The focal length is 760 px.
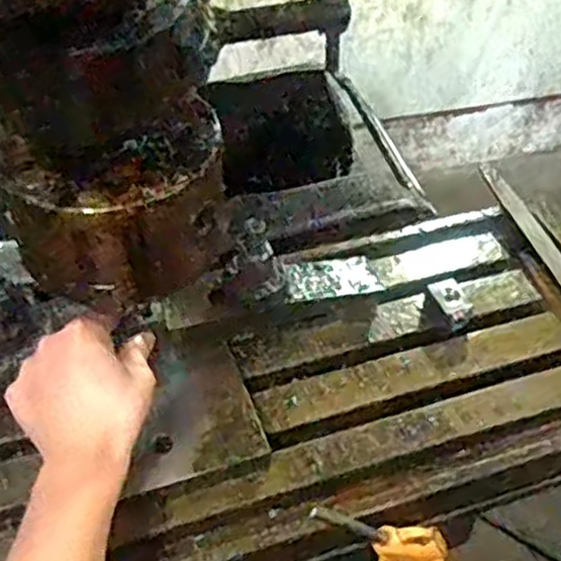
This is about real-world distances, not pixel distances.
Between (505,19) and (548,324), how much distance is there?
1.473 metres

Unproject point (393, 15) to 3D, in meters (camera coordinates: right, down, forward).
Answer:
(0.265, -0.617, 1.775)

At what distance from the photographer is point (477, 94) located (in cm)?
203.6

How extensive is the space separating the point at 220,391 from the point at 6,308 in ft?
0.487

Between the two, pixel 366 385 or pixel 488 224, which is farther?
pixel 488 224

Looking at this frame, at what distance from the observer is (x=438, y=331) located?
59.0 cm

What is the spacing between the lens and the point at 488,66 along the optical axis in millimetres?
1986

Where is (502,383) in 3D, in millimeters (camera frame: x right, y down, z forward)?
(160, 74, 543)

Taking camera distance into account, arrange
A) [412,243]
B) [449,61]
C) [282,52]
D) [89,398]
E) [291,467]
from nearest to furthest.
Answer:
1. [89,398]
2. [291,467]
3. [412,243]
4. [282,52]
5. [449,61]

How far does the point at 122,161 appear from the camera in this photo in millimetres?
404

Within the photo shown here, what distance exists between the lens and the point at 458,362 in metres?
0.555

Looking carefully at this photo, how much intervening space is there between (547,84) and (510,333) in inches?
66.65

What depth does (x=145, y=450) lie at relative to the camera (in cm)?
48.6

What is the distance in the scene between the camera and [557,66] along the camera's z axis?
204.7 centimetres

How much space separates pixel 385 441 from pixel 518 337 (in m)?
0.149

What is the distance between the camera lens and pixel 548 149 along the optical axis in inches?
86.48

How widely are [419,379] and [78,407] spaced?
0.244 m

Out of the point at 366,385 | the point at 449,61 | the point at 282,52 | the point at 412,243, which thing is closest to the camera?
the point at 366,385

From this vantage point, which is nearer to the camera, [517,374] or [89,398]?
[89,398]

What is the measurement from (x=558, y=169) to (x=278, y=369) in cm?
185.8

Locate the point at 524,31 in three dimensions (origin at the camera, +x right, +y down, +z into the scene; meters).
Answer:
(0.622, -0.634, 1.932)

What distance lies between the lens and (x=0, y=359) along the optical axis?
0.484 m

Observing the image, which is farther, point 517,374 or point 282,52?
point 282,52
